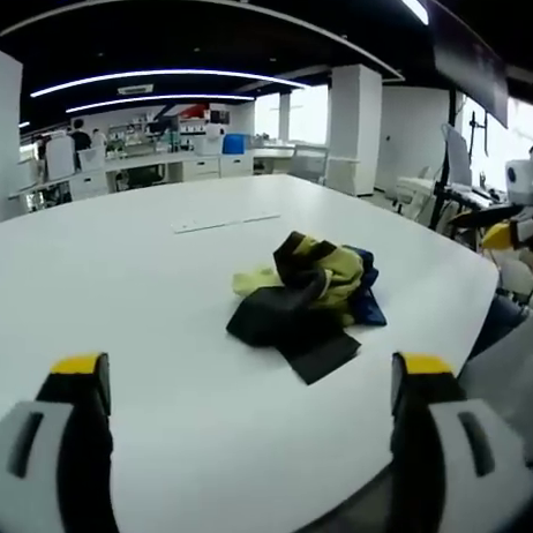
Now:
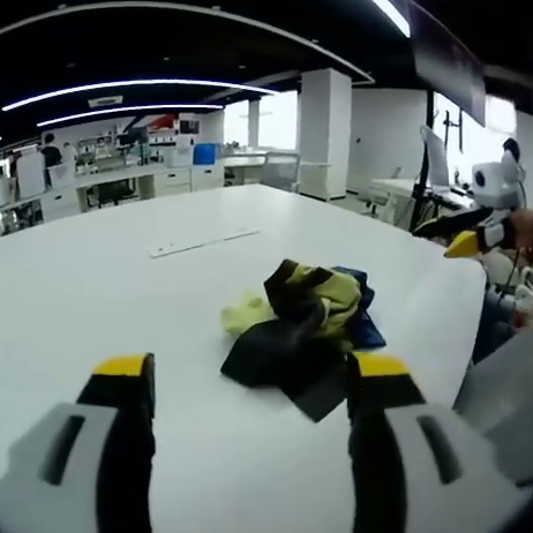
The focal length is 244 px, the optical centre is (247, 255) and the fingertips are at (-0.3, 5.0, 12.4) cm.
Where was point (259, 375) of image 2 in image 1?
[259, 337]
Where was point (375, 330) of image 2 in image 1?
[377, 308]
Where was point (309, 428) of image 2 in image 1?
[302, 389]
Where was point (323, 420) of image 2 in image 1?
[315, 383]
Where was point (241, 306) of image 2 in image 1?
[253, 273]
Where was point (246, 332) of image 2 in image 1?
[252, 294]
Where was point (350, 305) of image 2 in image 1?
[351, 278]
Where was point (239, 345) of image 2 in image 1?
[244, 305]
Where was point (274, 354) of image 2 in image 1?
[276, 317]
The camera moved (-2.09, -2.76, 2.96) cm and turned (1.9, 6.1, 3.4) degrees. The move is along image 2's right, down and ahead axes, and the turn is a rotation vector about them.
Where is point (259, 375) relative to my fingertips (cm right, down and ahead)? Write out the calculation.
Same point in image 1: (259, 337)
Lens distortion: too large to triangulate
Estimated depth ≈ 23.7 cm
Right of the camera ≈ 1.3 cm
Down from the camera ≈ 12.8 cm
From the fingertips = (right, down, depth) − fingertips = (1.3, 12.8, 23.7) − (-0.3, 5.0, 12.4) = (1.6, 7.8, 11.3) cm
Between the fingers? no
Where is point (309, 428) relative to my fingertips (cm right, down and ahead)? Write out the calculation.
Same point in image 1: (302, 389)
Lens distortion: too large to triangulate
Estimated depth ≈ 18.9 cm
Right of the camera ≈ 6.1 cm
Down from the camera ≈ 17.0 cm
From the fingertips = (right, down, depth) − fingertips = (6.1, 17.0, 18.9) − (-0.3, 5.0, 12.4) = (6.4, 12.0, 6.5) cm
Between the fingers? no
